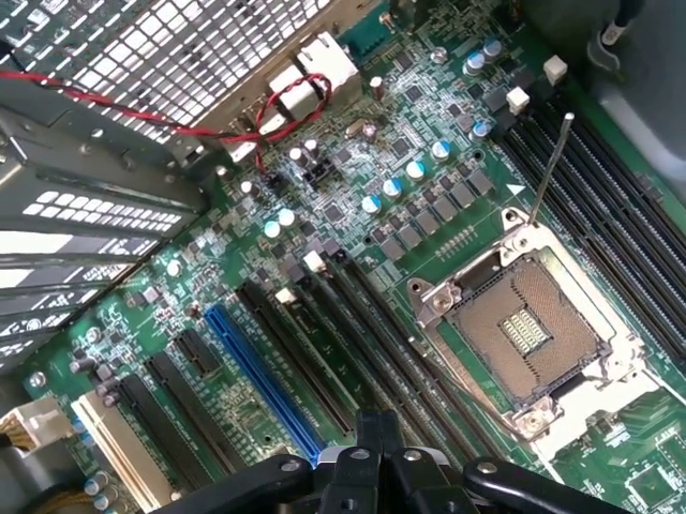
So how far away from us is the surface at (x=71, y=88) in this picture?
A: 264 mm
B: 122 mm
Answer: B
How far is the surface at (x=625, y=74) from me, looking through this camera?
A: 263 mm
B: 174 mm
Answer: B
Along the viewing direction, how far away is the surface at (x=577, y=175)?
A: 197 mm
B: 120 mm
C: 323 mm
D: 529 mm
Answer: A
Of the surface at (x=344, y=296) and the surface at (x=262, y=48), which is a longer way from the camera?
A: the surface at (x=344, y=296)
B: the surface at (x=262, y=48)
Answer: A
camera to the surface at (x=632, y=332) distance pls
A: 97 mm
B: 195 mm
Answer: B
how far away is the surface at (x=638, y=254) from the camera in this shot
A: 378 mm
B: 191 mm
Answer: B
